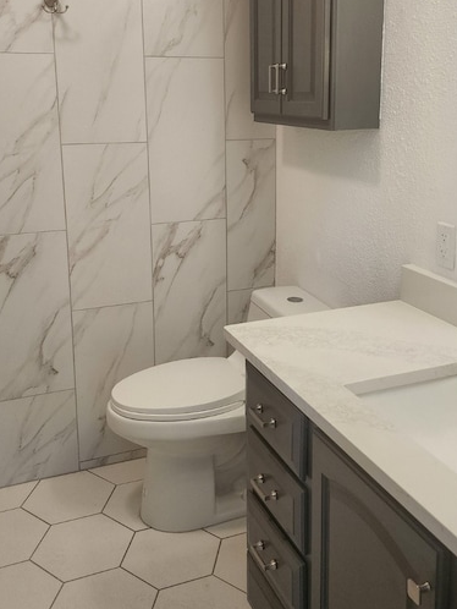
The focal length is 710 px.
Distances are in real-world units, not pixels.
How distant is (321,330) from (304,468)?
1.16ft

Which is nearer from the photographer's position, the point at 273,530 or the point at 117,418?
the point at 273,530

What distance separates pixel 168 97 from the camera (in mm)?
2514

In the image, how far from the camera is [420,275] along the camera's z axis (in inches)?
74.3

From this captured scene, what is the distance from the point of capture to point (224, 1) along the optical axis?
249 centimetres

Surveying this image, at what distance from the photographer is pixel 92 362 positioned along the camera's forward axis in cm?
271

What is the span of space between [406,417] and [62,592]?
124 centimetres

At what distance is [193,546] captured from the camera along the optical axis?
2368 mm

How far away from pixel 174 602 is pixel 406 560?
1136 millimetres

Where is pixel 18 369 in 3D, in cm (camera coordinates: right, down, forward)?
(-75, 23, 261)

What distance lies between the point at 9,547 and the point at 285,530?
1106 mm

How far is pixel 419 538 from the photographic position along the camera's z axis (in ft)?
3.66

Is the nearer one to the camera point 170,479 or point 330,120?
point 330,120

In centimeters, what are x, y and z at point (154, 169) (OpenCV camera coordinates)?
(-27, -50, 257)

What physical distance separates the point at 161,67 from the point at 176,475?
55.2 inches

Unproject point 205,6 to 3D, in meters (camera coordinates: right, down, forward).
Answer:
(-0.08, -1.08, 2.47)

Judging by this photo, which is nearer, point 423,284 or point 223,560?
point 423,284

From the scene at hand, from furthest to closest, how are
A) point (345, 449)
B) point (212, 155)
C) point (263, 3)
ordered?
point (212, 155) > point (263, 3) > point (345, 449)

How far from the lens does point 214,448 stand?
233cm

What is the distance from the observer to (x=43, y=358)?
104 inches

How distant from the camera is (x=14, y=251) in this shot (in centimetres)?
249

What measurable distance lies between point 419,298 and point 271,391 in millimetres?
543

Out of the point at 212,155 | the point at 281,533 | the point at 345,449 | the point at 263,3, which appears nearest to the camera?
the point at 345,449
